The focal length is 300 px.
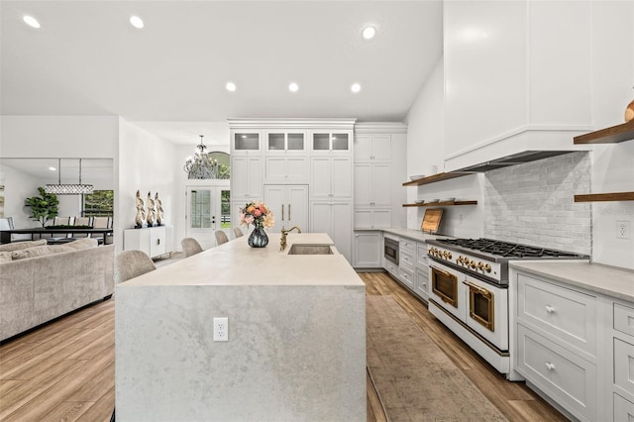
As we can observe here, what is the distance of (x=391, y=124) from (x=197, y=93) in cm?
371

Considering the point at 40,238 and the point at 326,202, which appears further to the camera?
the point at 40,238

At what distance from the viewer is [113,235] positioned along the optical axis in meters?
6.09

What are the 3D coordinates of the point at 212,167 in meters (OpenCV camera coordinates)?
(-2.89, -1.19, 8.21)

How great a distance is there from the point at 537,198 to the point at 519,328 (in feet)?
3.82

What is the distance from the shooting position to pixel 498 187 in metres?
3.12

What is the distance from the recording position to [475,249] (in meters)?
2.64

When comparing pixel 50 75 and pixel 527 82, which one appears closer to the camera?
pixel 527 82

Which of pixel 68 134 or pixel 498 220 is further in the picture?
pixel 68 134

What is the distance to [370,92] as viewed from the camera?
17.5ft

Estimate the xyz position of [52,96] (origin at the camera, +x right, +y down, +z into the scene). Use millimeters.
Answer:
(-4851, -2094, 5441)

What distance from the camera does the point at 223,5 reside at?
391 cm

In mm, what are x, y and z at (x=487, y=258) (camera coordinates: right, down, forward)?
(1293, 356, 2250)

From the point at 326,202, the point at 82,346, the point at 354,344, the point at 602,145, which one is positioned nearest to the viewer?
the point at 354,344

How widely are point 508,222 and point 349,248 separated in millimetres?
3104

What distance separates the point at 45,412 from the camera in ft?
6.03

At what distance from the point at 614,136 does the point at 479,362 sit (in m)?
1.85

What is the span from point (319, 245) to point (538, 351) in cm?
190

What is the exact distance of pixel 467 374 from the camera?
223 centimetres

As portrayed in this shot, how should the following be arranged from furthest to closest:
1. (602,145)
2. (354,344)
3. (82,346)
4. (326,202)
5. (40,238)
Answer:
(40,238) > (326,202) > (82,346) > (602,145) > (354,344)

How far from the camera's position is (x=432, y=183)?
488 centimetres

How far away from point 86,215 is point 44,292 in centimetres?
602

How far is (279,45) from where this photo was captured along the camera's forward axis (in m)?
4.46
